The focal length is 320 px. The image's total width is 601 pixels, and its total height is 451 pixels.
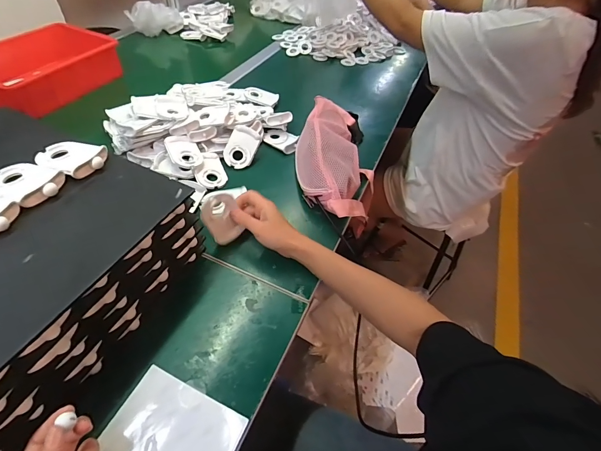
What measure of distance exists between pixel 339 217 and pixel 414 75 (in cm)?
69.2

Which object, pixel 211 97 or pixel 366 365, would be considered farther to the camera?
pixel 366 365

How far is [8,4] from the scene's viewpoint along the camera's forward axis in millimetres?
1059

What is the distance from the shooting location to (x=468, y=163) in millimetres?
867

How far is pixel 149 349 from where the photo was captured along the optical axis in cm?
47.4

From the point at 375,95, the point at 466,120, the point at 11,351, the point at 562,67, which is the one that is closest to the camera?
the point at 11,351

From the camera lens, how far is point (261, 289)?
48.0 cm

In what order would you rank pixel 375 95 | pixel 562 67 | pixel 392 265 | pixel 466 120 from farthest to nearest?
pixel 392 265, pixel 375 95, pixel 466 120, pixel 562 67

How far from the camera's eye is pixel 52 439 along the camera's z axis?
273mm

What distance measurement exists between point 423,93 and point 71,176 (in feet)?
3.21

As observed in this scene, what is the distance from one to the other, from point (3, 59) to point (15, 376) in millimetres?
979

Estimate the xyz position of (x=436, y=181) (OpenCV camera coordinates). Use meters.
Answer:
(0.390, -0.127, 0.924)

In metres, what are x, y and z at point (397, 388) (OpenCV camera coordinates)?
(0.254, 0.427, 0.842)

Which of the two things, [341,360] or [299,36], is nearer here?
[341,360]

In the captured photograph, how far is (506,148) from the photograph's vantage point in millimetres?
794

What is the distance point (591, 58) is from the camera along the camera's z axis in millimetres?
675

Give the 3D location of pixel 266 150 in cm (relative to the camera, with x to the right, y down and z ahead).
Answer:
(-7.4, -16.3, 70.1)

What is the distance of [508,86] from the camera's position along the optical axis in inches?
26.83

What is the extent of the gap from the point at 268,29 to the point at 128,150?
3.157 ft

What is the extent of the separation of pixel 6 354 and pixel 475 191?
3.257 ft

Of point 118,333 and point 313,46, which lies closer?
point 118,333

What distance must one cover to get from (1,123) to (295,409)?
0.65m

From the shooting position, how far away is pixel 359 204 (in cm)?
60.4
